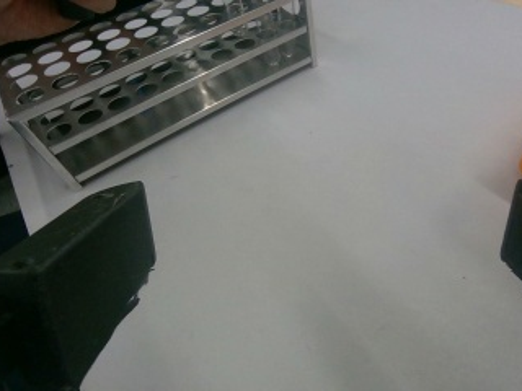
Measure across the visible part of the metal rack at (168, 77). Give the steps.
True span ≈ 24.1 cm
Edges: (18, 131), (310, 18)
Span in pixels = sqrt((310 - 18)^2 + (131 - 18)^2) = 313 px
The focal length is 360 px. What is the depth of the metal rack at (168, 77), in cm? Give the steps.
Distance = focal length * true span / span in pixels = 360 * 24.1 / 313 = 27.7 cm
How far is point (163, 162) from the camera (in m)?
0.29
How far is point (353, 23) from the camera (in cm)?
40.0
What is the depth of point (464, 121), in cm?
27.1
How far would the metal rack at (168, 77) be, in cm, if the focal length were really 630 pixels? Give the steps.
Distance = focal length * true span / span in pixels = 630 * 24.1 / 313 = 48.5 cm
